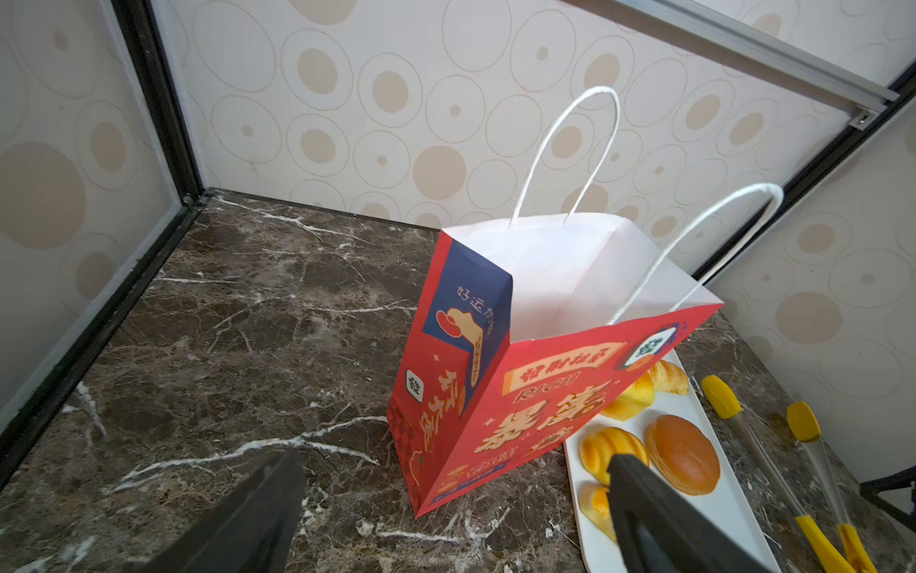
Q: In this wrist-cam shot, is the croissant seen at <612, 440> on the left or the right side of the fingers?
A: right
Q: Still short of the croissant seen at <612, 440> after the jaws advance 5 in straight ahead?
A: yes
